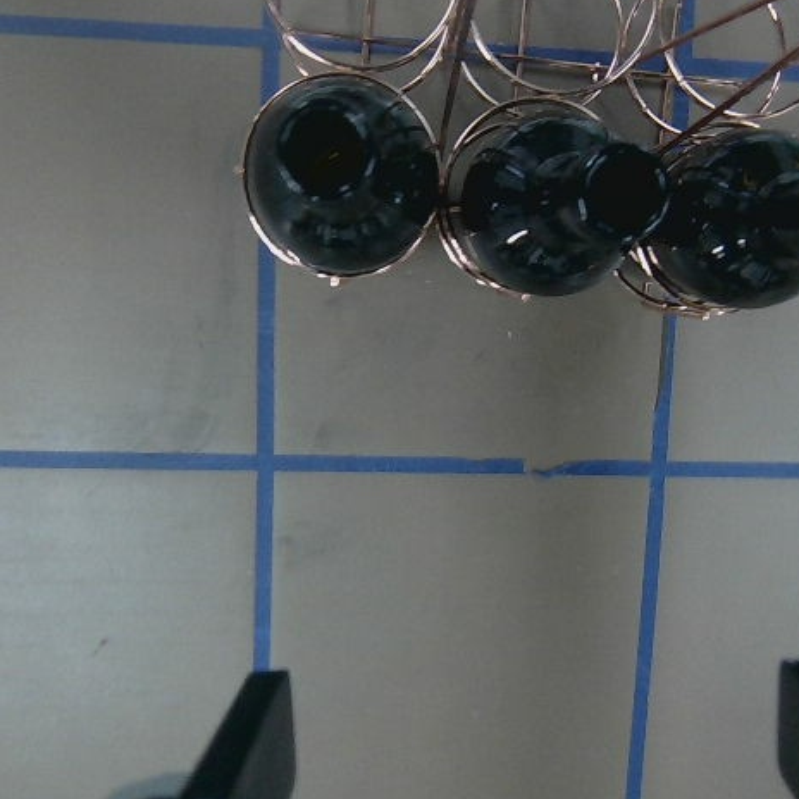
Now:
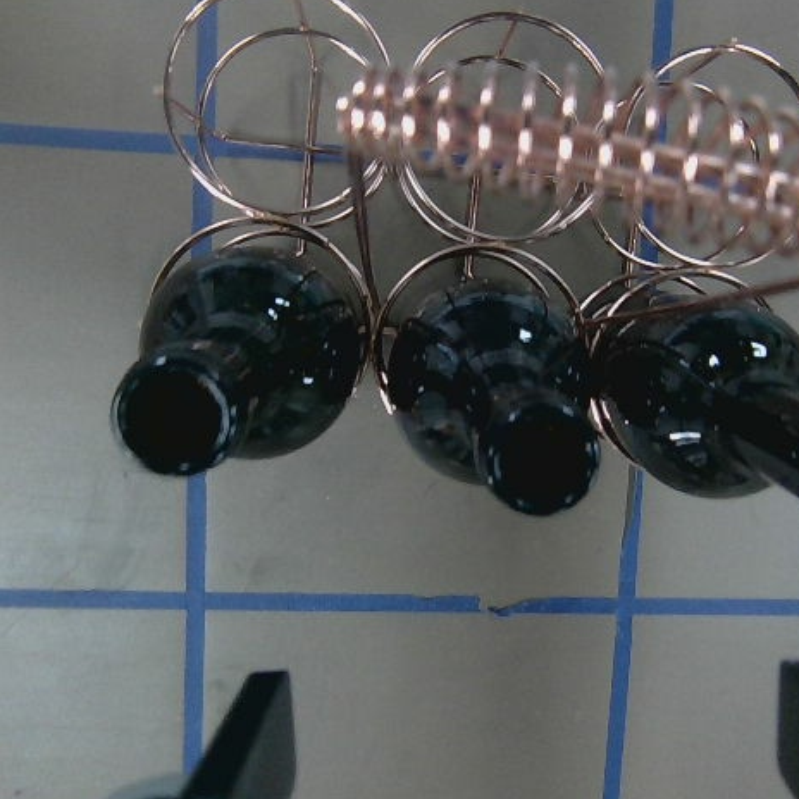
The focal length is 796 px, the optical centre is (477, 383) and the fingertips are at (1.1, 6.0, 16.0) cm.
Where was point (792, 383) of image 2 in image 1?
out of view
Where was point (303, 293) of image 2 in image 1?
[393, 118]
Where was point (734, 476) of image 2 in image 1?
[774, 272]
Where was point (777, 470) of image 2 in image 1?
out of view
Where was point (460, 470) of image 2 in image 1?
[529, 280]
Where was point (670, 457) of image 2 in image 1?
[714, 270]
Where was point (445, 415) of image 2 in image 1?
[521, 222]
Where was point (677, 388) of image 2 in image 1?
[718, 204]
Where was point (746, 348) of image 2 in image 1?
[777, 159]
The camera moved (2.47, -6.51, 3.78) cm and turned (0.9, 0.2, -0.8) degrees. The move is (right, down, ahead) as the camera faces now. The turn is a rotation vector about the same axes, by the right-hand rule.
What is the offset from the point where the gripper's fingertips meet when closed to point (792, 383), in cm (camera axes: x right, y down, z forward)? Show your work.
Same point in image 1: out of view, so can't triangulate
Estimated depth ≈ 25.2 cm
Right of the camera = (x - centre x) × depth / focal length = (792 - 477) × 25.2 / 796 = 10.0 cm
Down from the camera = (y - centre y) × depth / focal length = (383 - 383) × 25.2 / 796 = 0.0 cm
From the fingertips = (right, down, depth) - fingertips = (10.0, 0.0, 25.2) - (1.1, 6.0, 16.0) = (8.9, -6.0, 9.2) cm
Between the fingers? no
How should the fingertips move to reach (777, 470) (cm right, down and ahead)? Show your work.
Same point in image 1: out of view, so can't triangulate
Estimated depth ≈ 21.3 cm
Right of the camera = (x - centre x) × depth / focal length = (777 - 477) × 21.3 / 796 = 8.0 cm
Down from the camera = (y - centre y) × depth / focal length = (470 - 383) × 21.3 / 796 = 2.3 cm
From the fingertips = (right, down, depth) - fingertips = (8.0, 2.3, 21.3) - (1.1, 6.0, 16.0) = (6.9, -3.7, 5.3) cm
Between the fingers? no
